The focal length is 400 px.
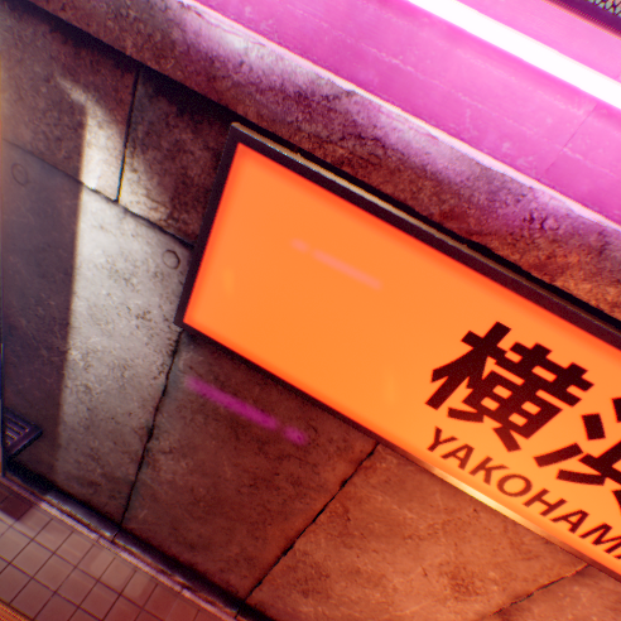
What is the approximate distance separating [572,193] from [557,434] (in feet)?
5.26

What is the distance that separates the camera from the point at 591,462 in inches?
112

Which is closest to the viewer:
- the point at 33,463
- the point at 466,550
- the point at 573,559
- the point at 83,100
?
the point at 83,100

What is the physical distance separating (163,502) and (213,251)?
11.9 feet

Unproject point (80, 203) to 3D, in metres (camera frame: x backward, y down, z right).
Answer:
(-3.31, -0.87, -1.91)

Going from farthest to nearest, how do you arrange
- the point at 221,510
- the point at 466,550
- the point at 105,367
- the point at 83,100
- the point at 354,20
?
1. the point at 221,510
2. the point at 105,367
3. the point at 466,550
4. the point at 83,100
5. the point at 354,20

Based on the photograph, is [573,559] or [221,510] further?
[221,510]

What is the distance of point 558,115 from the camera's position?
8.09ft

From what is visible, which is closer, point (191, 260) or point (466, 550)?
point (191, 260)

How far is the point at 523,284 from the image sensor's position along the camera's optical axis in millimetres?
2463

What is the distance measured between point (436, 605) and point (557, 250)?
13.1ft

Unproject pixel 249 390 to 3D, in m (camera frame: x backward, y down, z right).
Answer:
(-3.67, 0.74, -0.57)

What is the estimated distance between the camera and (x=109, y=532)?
17.9ft

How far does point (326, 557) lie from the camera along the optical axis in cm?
445

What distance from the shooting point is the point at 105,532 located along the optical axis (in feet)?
17.9

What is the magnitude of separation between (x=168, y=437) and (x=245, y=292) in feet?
7.38

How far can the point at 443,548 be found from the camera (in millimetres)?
3836

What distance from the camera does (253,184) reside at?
268cm

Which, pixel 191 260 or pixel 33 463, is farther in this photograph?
pixel 33 463

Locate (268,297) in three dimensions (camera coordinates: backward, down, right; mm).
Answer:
(-3013, -93, -320)

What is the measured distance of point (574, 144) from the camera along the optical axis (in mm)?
2501

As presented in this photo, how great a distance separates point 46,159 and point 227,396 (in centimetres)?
248

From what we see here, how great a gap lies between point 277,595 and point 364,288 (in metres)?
4.55
